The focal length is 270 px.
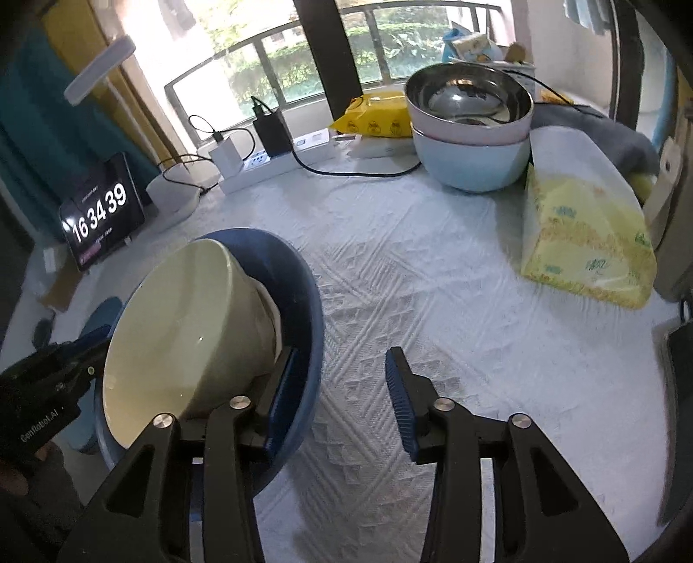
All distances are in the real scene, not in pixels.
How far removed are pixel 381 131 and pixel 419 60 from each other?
180.3cm

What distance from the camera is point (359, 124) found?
0.304 m

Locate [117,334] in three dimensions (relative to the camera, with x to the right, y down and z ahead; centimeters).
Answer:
(-13.8, 3.1, 11.8)

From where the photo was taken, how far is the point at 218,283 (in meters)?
0.103

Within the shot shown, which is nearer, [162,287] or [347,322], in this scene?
[162,287]

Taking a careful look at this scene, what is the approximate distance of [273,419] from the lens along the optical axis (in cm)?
7.2

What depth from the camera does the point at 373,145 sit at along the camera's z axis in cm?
31.1

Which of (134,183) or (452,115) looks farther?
(134,183)

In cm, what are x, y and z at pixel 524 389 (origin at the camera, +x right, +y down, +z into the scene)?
(10.8, 6.3, 12.2)

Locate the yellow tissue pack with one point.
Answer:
[585, 243]

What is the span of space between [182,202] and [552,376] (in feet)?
1.741

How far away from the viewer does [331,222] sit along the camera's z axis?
10.39 inches

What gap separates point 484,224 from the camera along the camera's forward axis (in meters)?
0.205

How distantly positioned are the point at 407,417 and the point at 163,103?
2.340 m

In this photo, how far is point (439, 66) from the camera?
0.614ft

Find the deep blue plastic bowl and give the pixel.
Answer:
(303, 303)

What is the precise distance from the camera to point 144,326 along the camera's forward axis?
11.5cm

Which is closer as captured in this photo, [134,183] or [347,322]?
[347,322]

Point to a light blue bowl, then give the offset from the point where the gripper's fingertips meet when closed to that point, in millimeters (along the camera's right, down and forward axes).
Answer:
[473, 166], offset (107, -133, 57)

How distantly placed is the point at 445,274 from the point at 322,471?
15.9cm
